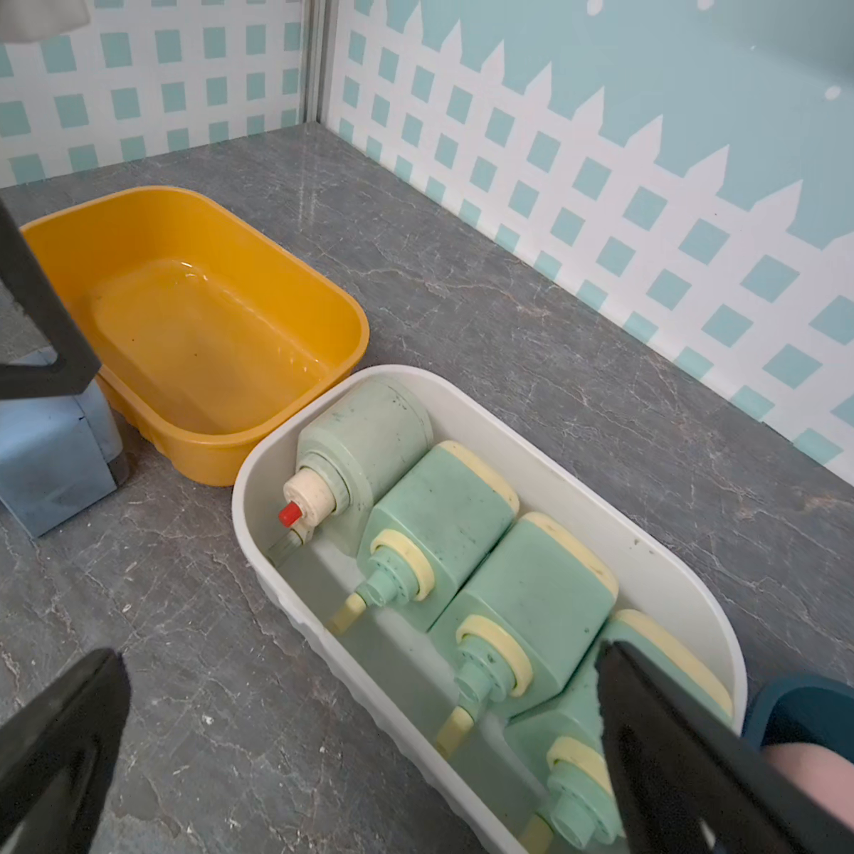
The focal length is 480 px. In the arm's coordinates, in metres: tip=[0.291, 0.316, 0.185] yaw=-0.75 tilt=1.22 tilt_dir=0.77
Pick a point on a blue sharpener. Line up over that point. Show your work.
Blue sharpener: pixel (31, 457)
Going straight down, the gripper lands at: (300, 802)
Offset right in the image ≈ -0.146 m
Offset up in the image ≈ 0.114 m
Image right, in the arm's axes = (cos(yaw), sin(yaw)) = (cos(-0.75), sin(-0.75)) = (0.732, -0.682)
Image up, in the arm's axes = (-sin(yaw), cos(yaw)) = (0.682, 0.732)
Move = offset right · image right + offset up · image up = -0.146 · (0.732, -0.682) + 0.114 · (0.682, 0.732) = (-0.029, 0.183) m
Target = tip + move = (0.291, 0.316) + (-0.029, 0.183) = (0.262, 0.499) m
Length of the move = √((-0.029)² + 0.183²) = 0.185 m
Lined up already (within 0.02 m)? 0.185 ≥ 0.02, so no
